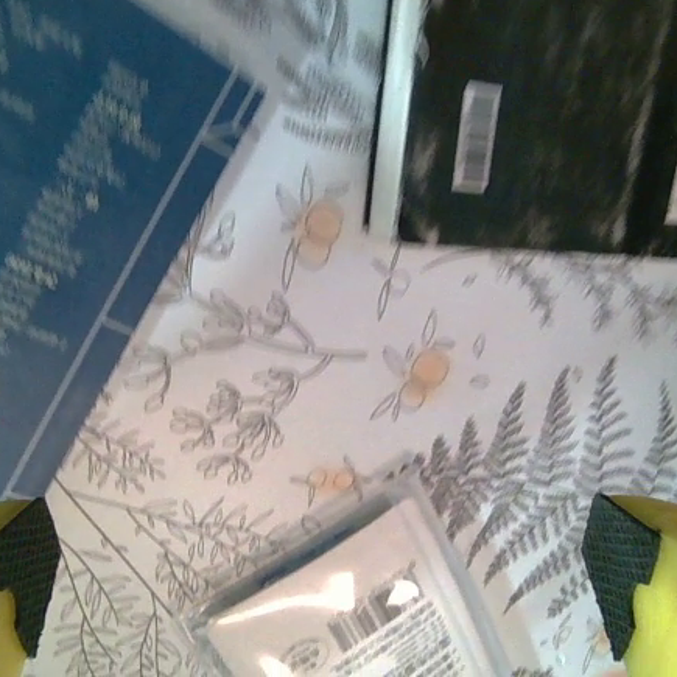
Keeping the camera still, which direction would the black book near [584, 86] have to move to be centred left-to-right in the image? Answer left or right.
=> left
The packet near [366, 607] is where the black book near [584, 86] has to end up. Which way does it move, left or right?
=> left
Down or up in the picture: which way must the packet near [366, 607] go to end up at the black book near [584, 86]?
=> up
